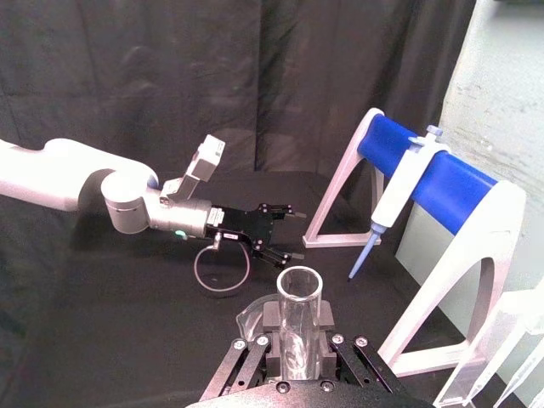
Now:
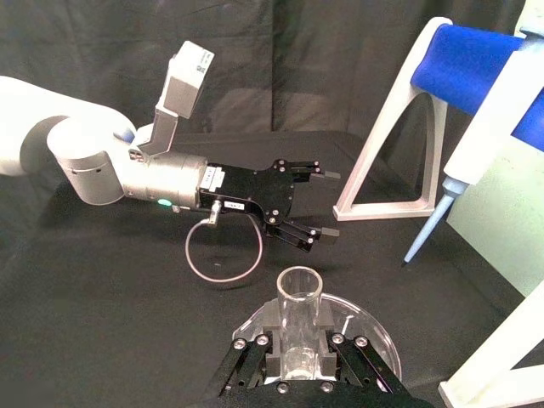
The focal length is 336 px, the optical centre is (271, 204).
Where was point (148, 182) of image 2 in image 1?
[170, 218]
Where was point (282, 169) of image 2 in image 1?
[265, 210]
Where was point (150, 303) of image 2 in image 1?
[165, 307]
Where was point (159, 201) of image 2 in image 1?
[176, 231]
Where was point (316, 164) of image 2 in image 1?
[289, 207]
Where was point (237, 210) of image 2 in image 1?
[232, 239]
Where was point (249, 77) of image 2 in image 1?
[237, 128]
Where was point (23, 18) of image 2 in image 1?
[56, 77]
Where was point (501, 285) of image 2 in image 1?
hidden
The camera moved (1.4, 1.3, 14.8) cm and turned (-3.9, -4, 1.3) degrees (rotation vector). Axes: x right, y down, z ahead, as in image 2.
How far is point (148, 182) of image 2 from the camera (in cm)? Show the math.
Same point in image 1: (170, 218)
Lens distortion: small
Without the rotation = (170, 218) rotated by (3.9, 4, -1.3) degrees = (195, 197)
Shift in x = 195 − 148 = 47 px
Pixels from centre = 195 − 271 = -76 px
Depth = (focal length × move right − pixels from centre × move ahead) ÷ shift = (336 × 1.4 − (-76) × 14.8) ÷ 47 = (470.4 − (-1124.8)) ÷ 47 = 1595.2 ÷ 47 = 33.9 cm
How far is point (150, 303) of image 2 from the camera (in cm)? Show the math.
Same point in image 1: (165, 307)
Lens distortion: small
Without the rotation = (165, 307) rotated by (3.9, 4, -1.3) degrees = (194, 283)
Shift in x = 194 − 150 = 44 px
Pixels from centre = 194 − 271 = -77 px
Depth = (focal length × move right − pixels from centre × move ahead) ÷ shift = (336 × 1.4 − (-77) × 14.8) ÷ 44 = (470.4 − (-1139.6)) ÷ 44 = 1610 ÷ 44 = 36.6 cm
